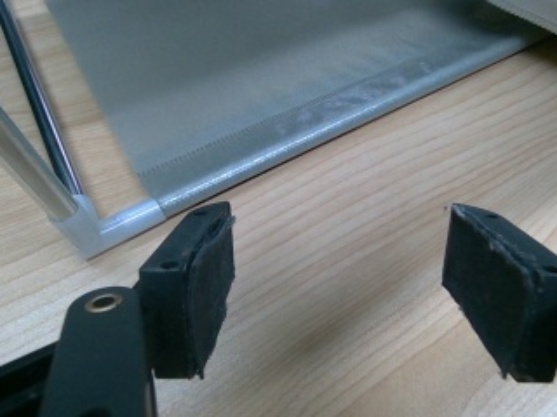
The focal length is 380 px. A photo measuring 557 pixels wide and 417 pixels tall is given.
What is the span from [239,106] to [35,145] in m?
0.103

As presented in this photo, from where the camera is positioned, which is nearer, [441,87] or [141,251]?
[141,251]

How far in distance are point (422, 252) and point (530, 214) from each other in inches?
2.25

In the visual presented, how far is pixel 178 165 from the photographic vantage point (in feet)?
0.602

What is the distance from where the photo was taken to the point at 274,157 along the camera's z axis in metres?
0.179

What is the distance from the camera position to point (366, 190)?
0.573ft

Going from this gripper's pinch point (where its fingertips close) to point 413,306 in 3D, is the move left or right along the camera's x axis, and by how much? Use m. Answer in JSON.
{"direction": "right", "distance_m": 0.035}

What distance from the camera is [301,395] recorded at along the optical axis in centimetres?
12.7

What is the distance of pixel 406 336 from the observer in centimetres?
13.6

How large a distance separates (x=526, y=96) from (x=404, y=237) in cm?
12.9

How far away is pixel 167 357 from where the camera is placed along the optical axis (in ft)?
0.244

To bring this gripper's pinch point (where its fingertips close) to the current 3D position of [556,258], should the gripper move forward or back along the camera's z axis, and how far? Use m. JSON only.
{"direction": "back", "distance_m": 0.043}

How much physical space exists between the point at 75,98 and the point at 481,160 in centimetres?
21.9

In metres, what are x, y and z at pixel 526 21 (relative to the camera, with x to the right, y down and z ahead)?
(0.171, -0.129, 0.248)

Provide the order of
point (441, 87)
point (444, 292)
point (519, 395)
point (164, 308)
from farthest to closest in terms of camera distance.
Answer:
point (441, 87), point (444, 292), point (519, 395), point (164, 308)

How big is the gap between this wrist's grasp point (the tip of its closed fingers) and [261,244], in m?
0.053

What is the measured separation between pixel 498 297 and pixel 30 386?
0.087m

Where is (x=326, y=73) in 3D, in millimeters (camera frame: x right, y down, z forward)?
(28, -79, 221)

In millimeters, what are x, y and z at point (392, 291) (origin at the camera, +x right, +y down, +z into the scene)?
(45, 33, 146)

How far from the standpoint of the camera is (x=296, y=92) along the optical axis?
21.1cm

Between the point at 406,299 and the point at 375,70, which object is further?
the point at 375,70

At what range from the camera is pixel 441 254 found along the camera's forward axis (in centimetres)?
15.4

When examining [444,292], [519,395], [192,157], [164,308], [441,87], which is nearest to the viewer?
[164,308]

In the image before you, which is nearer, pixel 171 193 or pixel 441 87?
pixel 171 193

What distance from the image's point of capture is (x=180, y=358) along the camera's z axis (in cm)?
7.4

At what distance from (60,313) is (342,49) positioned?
0.204 metres

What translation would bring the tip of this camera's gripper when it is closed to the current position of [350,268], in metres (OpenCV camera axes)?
(0.012, 0.017, 0.040)
